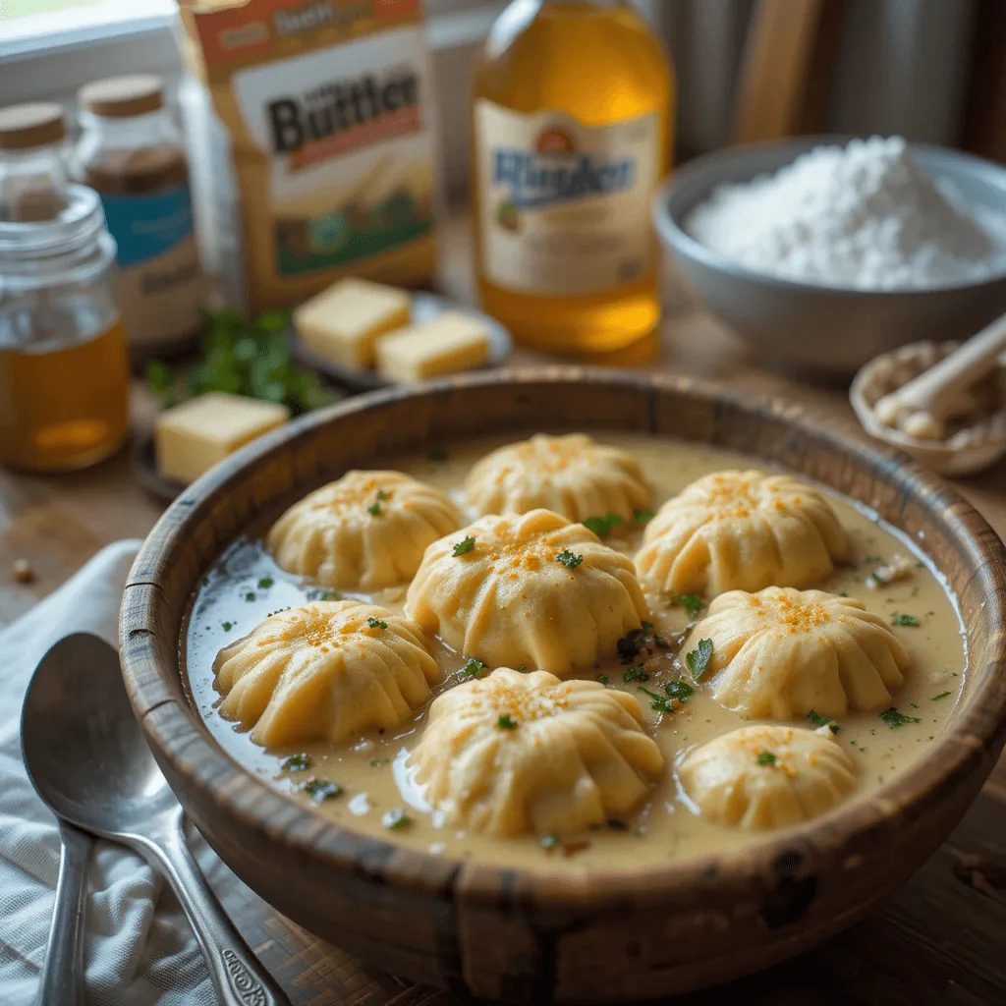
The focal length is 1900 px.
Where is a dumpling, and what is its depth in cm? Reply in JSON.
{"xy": [533, 754], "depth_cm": 53.3}
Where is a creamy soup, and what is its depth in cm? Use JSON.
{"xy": [679, 730], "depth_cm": 56.5}
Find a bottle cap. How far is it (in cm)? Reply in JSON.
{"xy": [123, 95], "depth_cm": 77.6}
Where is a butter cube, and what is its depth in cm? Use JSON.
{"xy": [209, 431], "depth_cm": 72.4}
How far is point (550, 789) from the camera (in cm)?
53.3
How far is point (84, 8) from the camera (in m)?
0.92
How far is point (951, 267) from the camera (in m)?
0.78
